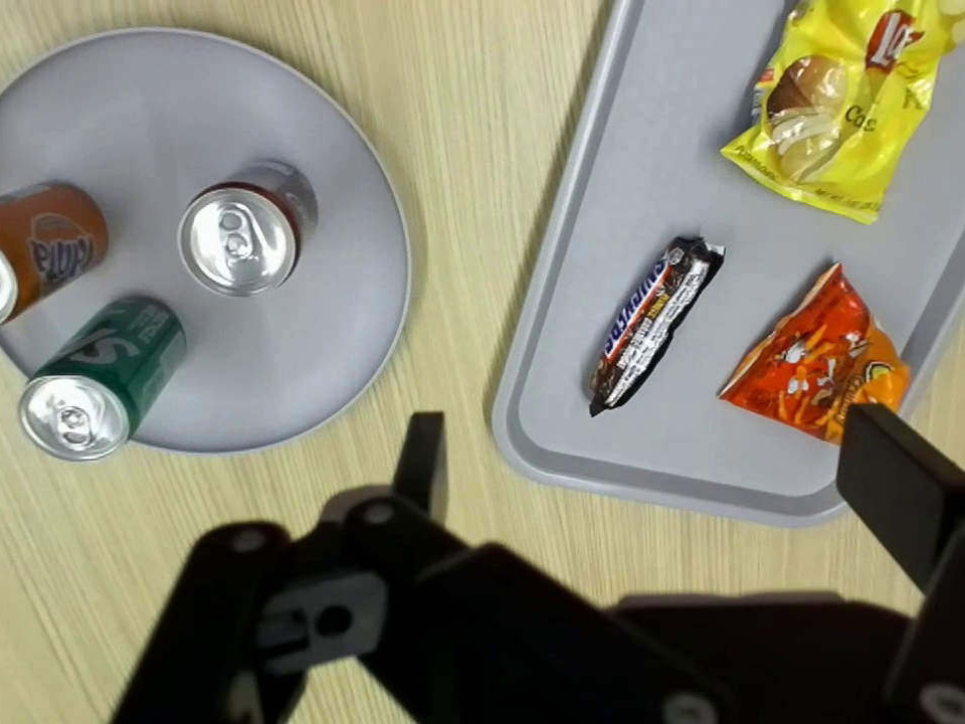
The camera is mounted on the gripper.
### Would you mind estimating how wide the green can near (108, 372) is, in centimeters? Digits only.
5.6

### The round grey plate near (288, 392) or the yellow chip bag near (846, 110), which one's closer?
yellow chip bag

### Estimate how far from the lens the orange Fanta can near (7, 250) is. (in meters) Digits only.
0.348

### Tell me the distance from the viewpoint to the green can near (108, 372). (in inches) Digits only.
15.0

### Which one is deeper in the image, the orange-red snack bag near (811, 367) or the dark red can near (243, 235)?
orange-red snack bag

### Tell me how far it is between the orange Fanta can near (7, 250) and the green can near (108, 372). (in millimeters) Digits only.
73

